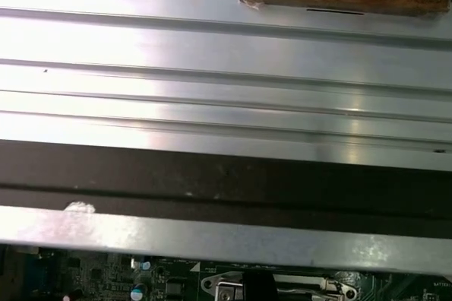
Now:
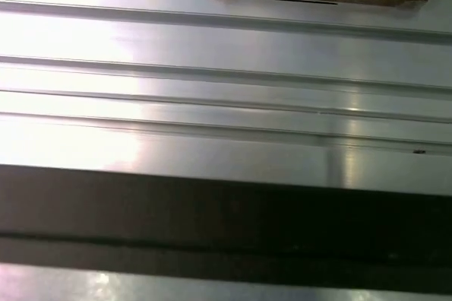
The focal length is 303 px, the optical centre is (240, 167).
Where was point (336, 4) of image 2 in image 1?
[362, 14]
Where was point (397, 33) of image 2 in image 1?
[418, 41]
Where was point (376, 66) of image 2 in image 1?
[398, 72]
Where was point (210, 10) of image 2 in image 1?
[244, 19]
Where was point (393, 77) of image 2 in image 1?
[413, 83]
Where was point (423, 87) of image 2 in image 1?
[442, 91]
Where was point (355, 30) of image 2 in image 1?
[378, 38]
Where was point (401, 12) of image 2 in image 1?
[422, 22]
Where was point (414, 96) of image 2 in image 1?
[433, 99]
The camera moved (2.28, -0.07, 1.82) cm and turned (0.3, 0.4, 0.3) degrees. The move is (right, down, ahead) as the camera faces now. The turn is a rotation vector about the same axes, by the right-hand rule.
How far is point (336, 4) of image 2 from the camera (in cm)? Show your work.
In image 1: (362, 14)
Lens distortion: small
With the camera's turn undone = (362, 14) rotated by (-0.3, -0.4, -0.3) degrees = (358, 16)
Parallax in x = 358 - 336 = 22 px
Pixels from centre = 358 - 240 = 118 px
Depth = (focal length * move right - pixels from centre * move ahead) / parallax = (303 * 2.28 - 118 * 1.82) / 22 = (690.84 - 214.76) / 22 = 476.08 / 22 = 21.6 cm
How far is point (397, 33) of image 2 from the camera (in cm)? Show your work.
In image 1: (418, 41)
Lens distortion: small
With the camera's turn undone = (418, 41) rotated by (-0.3, -0.4, -0.3) degrees = (414, 42)
Parallax in x = 414 - 397 = 17 px
Pixels from centre = 414 - 240 = 174 px
Depth = (focal length * move right - pixels from centre * move ahead) / parallax = (303 * 2.28 - 174 * 1.82) / 17 = (690.84 - 316.68) / 17 = 374.16 / 17 = 22.0 cm
